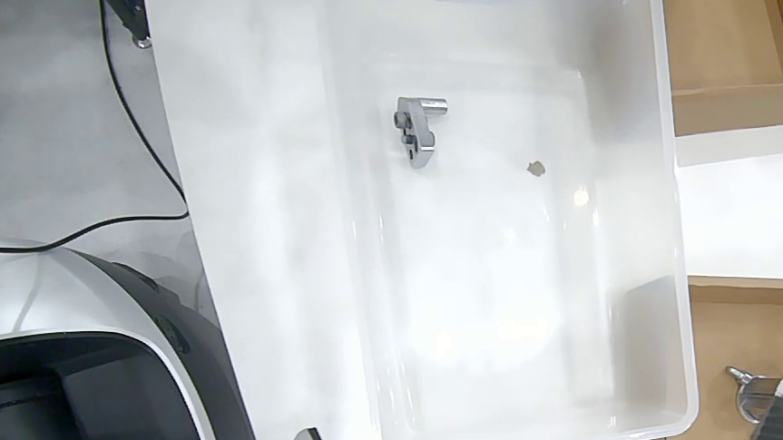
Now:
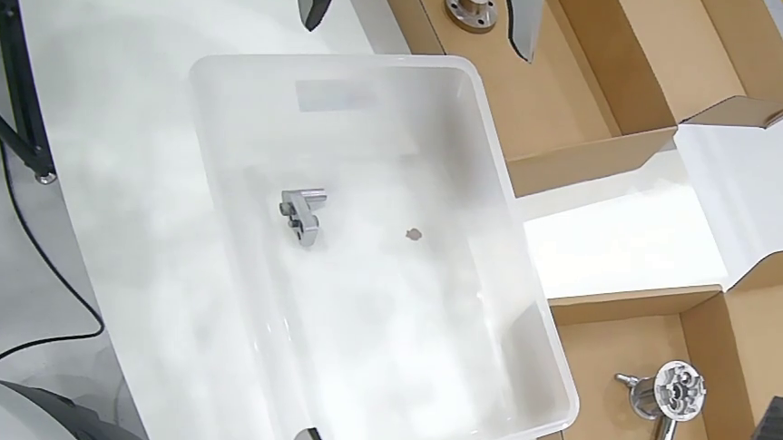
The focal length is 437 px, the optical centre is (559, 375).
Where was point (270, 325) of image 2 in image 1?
[369, 253]
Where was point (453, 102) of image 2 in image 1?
[616, 9]
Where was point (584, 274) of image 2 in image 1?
[716, 244]
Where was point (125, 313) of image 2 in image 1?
[215, 217]
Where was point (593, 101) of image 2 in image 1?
[766, 30]
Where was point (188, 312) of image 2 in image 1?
[283, 226]
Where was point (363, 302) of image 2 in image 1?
[470, 242]
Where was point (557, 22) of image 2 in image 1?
out of view
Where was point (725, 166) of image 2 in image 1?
out of view
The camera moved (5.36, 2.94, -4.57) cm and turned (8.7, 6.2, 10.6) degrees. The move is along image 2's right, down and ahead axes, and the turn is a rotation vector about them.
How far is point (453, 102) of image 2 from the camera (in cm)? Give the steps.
In image 1: (616, 9)
Lens distortion: too large to triangulate
Estimated depth ≈ 35.1 cm
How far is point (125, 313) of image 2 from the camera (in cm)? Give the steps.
In image 1: (215, 217)
Lens distortion: too large to triangulate
Estimated depth ≈ 30.8 cm
